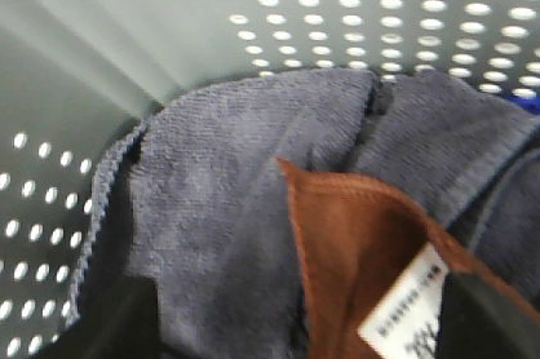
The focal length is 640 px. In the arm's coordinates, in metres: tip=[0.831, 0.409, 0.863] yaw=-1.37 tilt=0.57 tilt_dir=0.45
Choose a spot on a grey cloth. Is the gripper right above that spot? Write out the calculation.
Grey cloth: pixel (222, 196)
Going straight down, the gripper lands at: (309, 314)
Gap right in the image ~ -0.030 m
Gap up in the image ~ 0.030 m
Image right, in the arm's axes = (cos(yaw), sin(yaw)) = (cos(-1.37), sin(-1.37)) = (0.199, -0.980)
Image up, in the arm's axes = (-sin(yaw), cos(yaw)) = (0.980, 0.199)
Move = gap right * image right + gap up * image up = -0.030 * (0.199, -0.980) + 0.030 * (0.980, 0.199) = (0.023, 0.035) m
Goal = tip + move = (0.831, 0.409) + (0.023, 0.035) = (0.854, 0.444) m
Length of the move = sqrt(0.023**2 + 0.035**2) = 0.042 m
Lined up (within 0.02 m)? 0.042 >= 0.02, so no
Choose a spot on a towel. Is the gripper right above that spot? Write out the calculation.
Towel: pixel (337, 261)
Going straight down, the gripper lands at: (309, 314)
Gap right in the image ~ 0.006 m
Gap up in the image ~ 0.012 m
Image right, in the arm's axes = (cos(yaw), sin(yaw)) = (cos(-1.37), sin(-1.37)) = (0.199, -0.980)
Image up, in the arm's axes = (-sin(yaw), cos(yaw)) = (0.980, 0.199)
Move = gap right * image right + gap up * image up = 0.006 * (0.199, -0.980) + 0.012 * (0.980, 0.199) = (0.013, -0.003) m
Goal = tip + move = (0.831, 0.409) + (0.013, -0.003) = (0.844, 0.406) m
Length of the move = sqrt(0.013**2 + (-0.003)**2) = 0.013 m
Lined up (within 0.02 m)? 0.013 < 0.02, so yes
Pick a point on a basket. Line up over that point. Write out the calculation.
Basket: pixel (80, 1)
Going straight down, the gripper lands at: (309, 314)
Gap right in the image ~ -0.051 m
Gap up in the image ~ 0.070 m
Image right, in the arm's axes = (cos(yaw), sin(yaw)) = (cos(-1.37), sin(-1.37)) = (0.199, -0.980)
Image up, in the arm's axes = (-sin(yaw), cos(yaw)) = (0.980, 0.199)
Move = gap right * image right + gap up * image up = -0.051 * (0.199, -0.980) + 0.070 * (0.980, 0.199) = (0.058, 0.064) m
Goal = tip + move = (0.831, 0.409) + (0.058, 0.064) = (0.889, 0.473) m
Length of the move = sqrt(0.058**2 + 0.064**2) = 0.086 m
Already lined up (within 0.02 m)? 0.086 >= 0.02, so no
